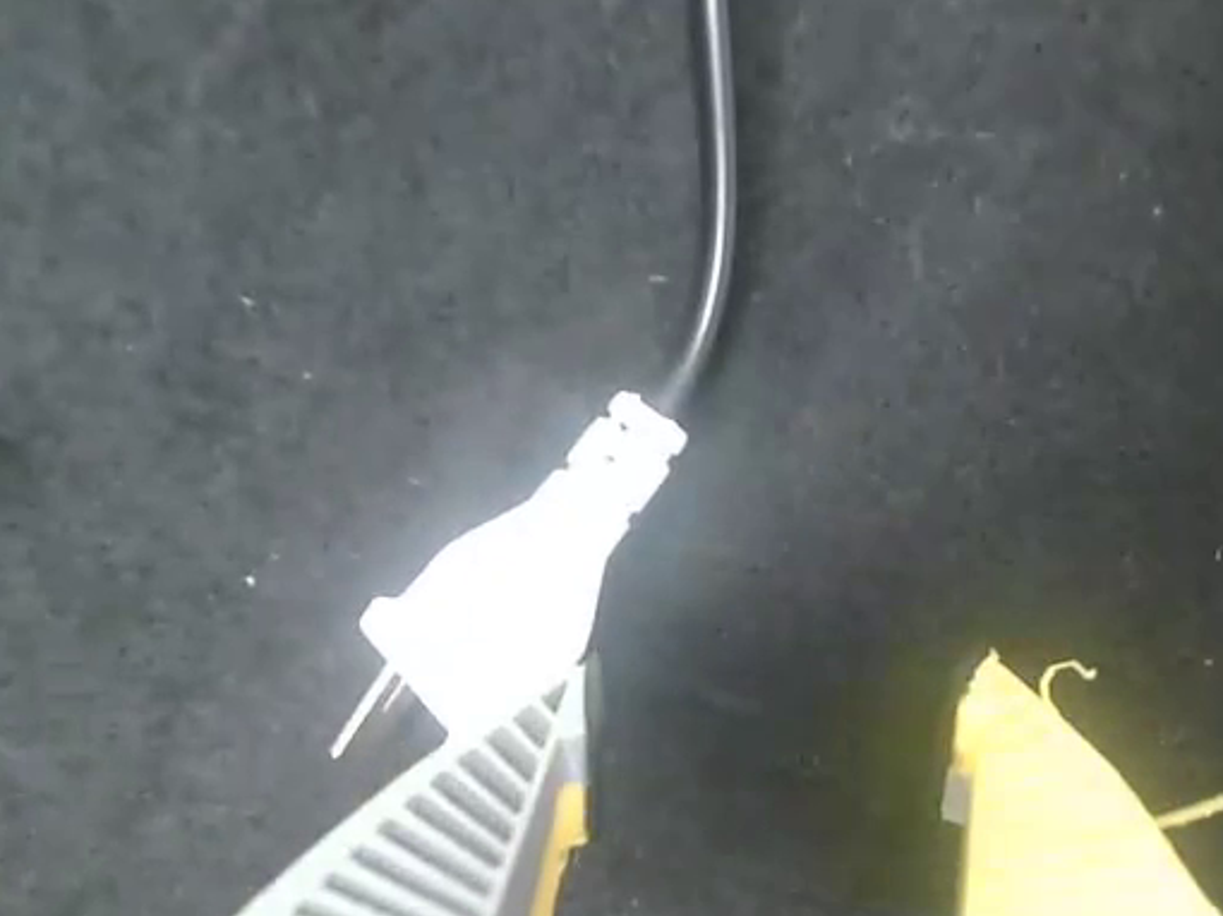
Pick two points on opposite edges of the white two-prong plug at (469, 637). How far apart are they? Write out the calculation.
True size: about 5.3 cm
Endpoints: (331, 753), (668, 472)
Apparent size = sqrt((668 - 331)^2 + (753 - 472)^2) = 439 px
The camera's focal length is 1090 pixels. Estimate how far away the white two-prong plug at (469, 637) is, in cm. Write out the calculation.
Distance = focal length * true size / apparent size = 1090 * 5.3 / 439 = 13.2 cm
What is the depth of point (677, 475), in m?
0.122
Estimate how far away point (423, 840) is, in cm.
9.5
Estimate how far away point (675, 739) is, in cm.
13.2
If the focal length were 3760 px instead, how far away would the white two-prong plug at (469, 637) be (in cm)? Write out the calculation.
Distance = focal length * true size / apparent size = 3760 * 5.3 / 439 = 45.4 cm
